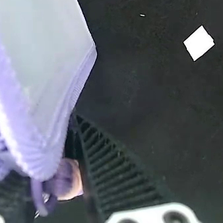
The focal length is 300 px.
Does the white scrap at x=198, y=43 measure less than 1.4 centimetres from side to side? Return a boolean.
false
